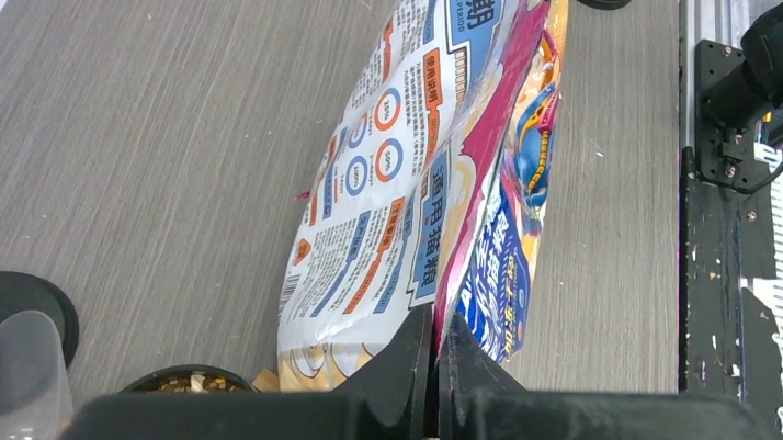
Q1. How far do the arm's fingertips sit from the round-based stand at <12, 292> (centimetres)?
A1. Around 39 cm.

